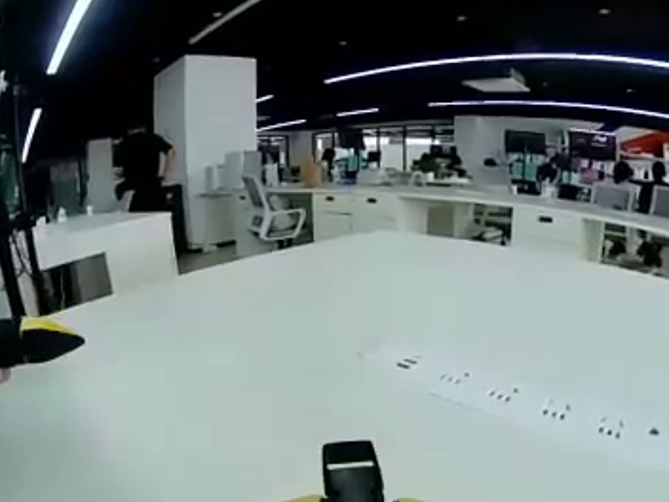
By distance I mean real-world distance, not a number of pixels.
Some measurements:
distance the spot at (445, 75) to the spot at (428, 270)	481 cm
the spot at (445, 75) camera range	464 cm
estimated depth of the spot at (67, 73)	386 cm
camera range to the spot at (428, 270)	60 cm
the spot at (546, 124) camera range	430 cm
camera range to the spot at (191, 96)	438 cm
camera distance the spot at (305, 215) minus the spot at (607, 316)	288 cm
